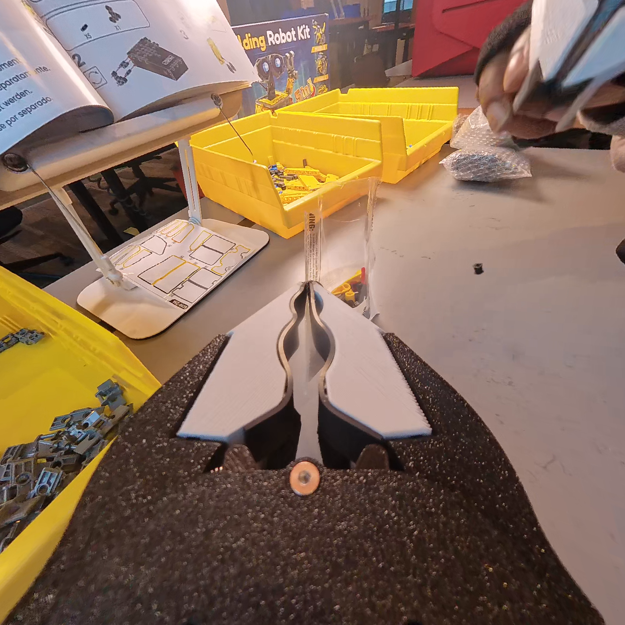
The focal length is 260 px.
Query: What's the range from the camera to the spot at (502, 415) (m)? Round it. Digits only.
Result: 0.19
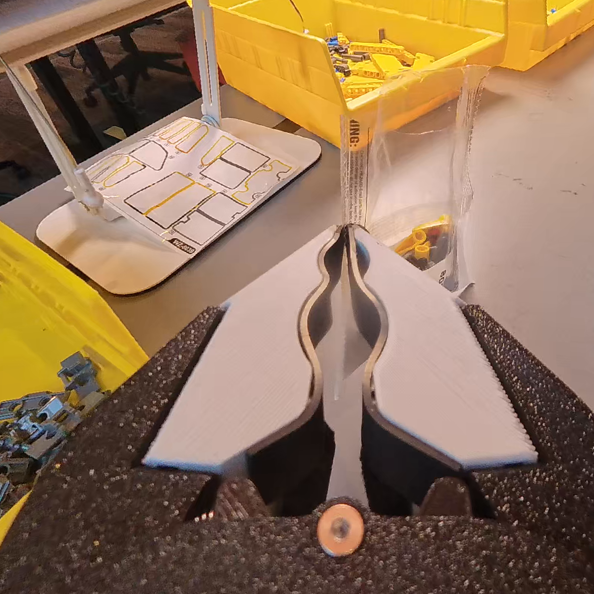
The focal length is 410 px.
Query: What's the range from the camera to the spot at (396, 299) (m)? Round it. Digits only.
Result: 0.10
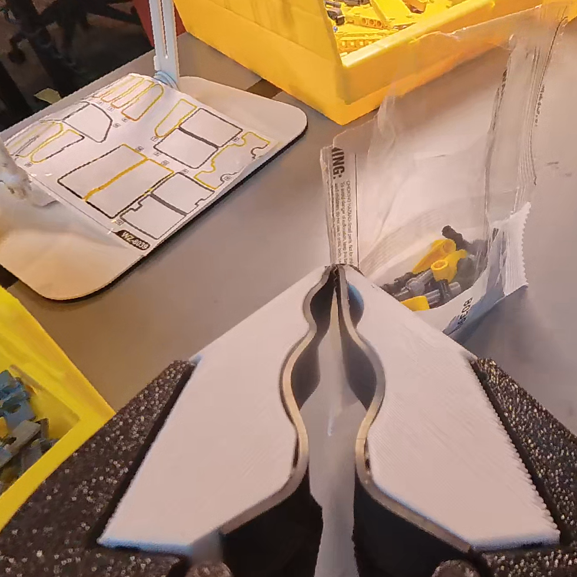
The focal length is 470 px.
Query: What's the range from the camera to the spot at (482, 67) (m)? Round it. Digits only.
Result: 0.14
